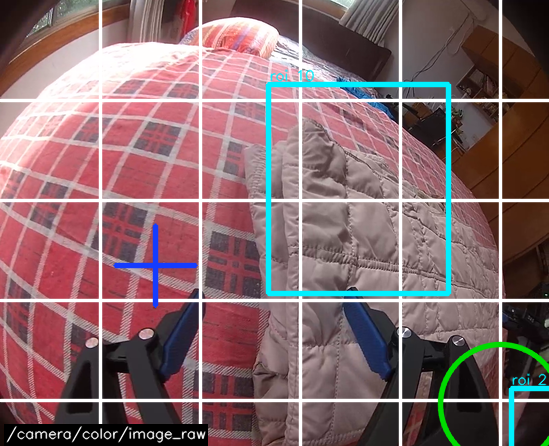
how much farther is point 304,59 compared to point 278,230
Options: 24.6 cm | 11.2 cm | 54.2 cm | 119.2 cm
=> 119.2 cm
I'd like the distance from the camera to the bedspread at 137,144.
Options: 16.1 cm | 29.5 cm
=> 16.1 cm
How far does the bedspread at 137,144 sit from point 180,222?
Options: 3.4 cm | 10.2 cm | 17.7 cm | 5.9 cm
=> 10.2 cm
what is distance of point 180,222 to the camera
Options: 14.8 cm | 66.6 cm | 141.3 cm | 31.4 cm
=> 14.8 cm
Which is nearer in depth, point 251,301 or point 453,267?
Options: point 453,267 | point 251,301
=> point 251,301
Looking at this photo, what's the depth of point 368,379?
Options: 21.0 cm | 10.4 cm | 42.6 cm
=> 10.4 cm
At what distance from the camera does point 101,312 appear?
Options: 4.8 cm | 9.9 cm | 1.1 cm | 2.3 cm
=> 9.9 cm
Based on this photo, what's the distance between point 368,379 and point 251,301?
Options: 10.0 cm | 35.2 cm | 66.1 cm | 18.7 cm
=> 10.0 cm
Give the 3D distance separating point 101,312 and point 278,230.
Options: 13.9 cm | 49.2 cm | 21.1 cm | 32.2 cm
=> 13.9 cm
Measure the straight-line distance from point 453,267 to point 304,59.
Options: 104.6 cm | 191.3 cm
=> 191.3 cm
